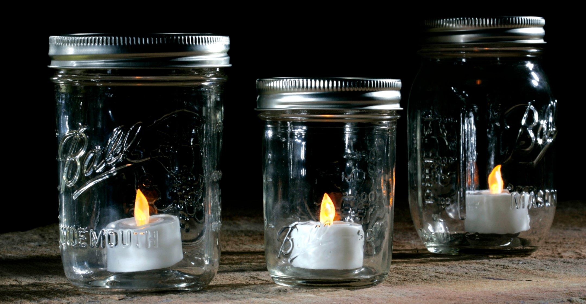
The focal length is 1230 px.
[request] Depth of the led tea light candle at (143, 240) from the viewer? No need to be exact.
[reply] 602 mm
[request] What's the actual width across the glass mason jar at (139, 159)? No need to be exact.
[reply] 80 mm
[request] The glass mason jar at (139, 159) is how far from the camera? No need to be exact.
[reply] 613 mm
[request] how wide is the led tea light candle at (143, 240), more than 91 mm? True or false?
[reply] False
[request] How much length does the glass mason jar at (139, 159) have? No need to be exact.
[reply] 127 mm
